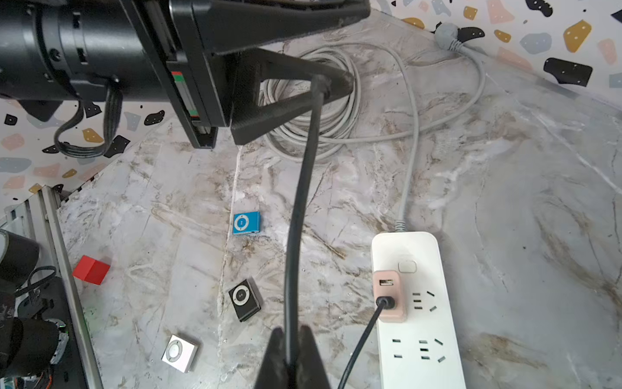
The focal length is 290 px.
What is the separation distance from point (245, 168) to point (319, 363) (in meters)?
0.420

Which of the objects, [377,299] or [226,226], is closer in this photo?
[377,299]

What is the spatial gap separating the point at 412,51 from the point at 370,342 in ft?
1.451

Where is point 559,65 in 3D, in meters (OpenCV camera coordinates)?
(0.361, -0.177, 0.441)

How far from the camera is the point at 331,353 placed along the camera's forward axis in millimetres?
340

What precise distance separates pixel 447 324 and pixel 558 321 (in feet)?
0.370

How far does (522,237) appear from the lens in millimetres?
356

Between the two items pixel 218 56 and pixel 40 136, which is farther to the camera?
pixel 40 136

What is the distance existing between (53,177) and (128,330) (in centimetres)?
38.0

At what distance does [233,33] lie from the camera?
0.401 ft

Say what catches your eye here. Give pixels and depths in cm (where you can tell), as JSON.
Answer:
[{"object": "white cord coil", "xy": [331, 107]}, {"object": "black cable", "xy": [300, 197]}, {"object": "pink USB charger", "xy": [391, 290], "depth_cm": 28.4}]

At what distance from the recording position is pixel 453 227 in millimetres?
375

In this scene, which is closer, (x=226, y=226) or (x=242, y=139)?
(x=242, y=139)

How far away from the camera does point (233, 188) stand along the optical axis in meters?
0.464

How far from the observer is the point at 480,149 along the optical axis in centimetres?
41.3

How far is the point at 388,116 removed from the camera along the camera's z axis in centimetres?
46.6

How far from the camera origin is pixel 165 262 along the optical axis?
428mm

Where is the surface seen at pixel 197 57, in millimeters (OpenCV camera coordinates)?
(-52, -58, 126)
